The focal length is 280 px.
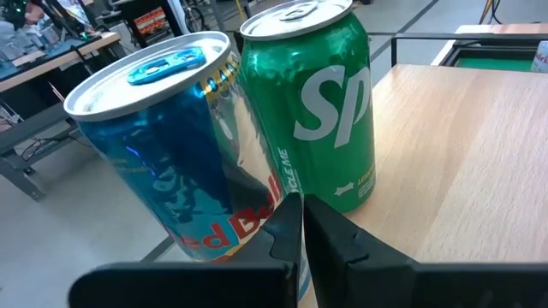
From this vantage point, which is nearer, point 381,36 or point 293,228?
point 293,228

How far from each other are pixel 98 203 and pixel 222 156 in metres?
2.207

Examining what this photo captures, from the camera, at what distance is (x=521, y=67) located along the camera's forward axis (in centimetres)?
48.8

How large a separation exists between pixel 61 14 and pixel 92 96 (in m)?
3.154

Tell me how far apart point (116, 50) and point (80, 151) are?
100.5cm

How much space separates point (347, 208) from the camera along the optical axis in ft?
0.567

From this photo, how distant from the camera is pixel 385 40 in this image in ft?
8.883

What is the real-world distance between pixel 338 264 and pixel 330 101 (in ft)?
0.263

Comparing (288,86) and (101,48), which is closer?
(288,86)

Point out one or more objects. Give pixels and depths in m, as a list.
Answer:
- blue-and-silver Red Bull can (163, 146): 0.073 m
- green Sprite can (317, 111): 0.127 m

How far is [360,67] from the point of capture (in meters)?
0.125

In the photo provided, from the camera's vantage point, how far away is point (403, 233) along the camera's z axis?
165 millimetres

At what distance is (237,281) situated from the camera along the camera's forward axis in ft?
0.113

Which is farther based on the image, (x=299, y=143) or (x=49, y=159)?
(x=49, y=159)

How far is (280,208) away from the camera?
0.294 feet

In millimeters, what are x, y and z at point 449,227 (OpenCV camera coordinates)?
(101, 41, 161)

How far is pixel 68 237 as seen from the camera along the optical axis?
171.6 cm

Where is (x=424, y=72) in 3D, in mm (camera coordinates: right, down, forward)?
(157, -90, 293)
